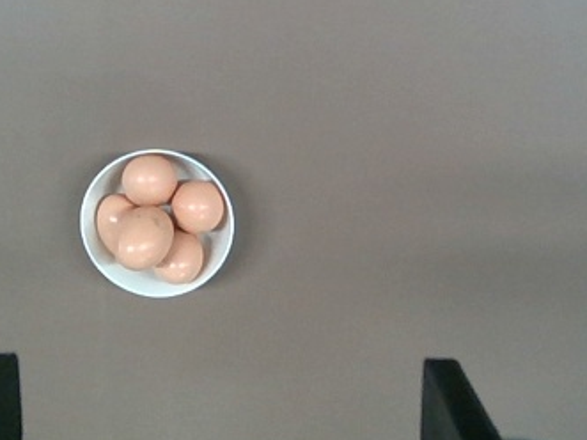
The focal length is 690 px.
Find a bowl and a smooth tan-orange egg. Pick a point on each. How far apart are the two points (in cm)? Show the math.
Bowl: pixel (148, 284), depth ≈ 55.3 cm
Smooth tan-orange egg: pixel (183, 263), depth ≈ 53.1 cm
Difference across the image ≈ 3.8 cm
Depth difference = 55.3 - 53.1 = 2.2 cm
Distance = √(difference across the image² + depth difference²) = √(3.8² + 2.2²) = 4.4 cm
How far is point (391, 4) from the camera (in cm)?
55.3
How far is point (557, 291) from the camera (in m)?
0.592
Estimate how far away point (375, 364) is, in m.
0.602
